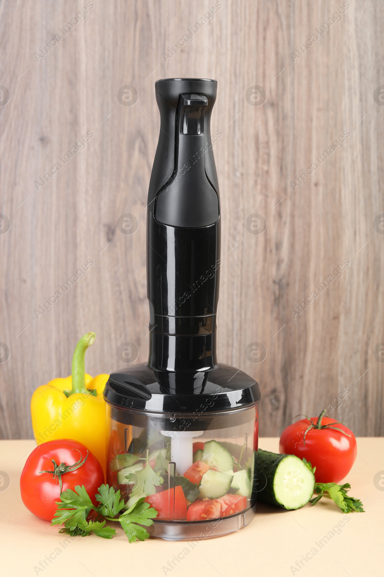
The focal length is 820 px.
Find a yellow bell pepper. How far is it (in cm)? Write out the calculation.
Pixel: (73, 406)
Endpoints: (84, 335), (104, 475)
Size in the image = √((104 − 84)² + (475 − 335)²) = 141 px
Physical size ≈ 13.3 cm
Distance = focal length × physical size / size in the image = 820 × 13.3 / 141 = 77.3 cm
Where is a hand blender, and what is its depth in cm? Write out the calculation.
Pixel: (183, 373)
Endpoints: (180, 78), (187, 535)
Size in the image = √((187 − 180)² + (535 − 78)²) = 457 px
Physical size ≈ 36.0 cm
Distance = focal length × physical size / size in the image = 820 × 36.0 / 457 = 64.6 cm
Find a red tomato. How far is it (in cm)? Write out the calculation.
Pixel: (49, 486)
Endpoints: (21, 498), (91, 454)
Size in the image = √((91 − 21)² + (498 − 454)²) = 83 px
Physical size ≈ 6.7 cm
Distance = focal length × physical size / size in the image = 820 × 6.7 / 83 = 66.2 cm
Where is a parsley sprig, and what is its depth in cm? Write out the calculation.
Pixel: (107, 511)
Endpoints: (57, 509), (152, 520)
Size in the image = √((152 − 57)² + (520 − 509)²) = 96 px
Physical size ≈ 7.4 cm
Distance = focal length × physical size / size in the image = 820 × 7.4 / 96 = 63.2 cm
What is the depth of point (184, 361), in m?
0.66
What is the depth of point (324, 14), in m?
0.93
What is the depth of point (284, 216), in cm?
95.4
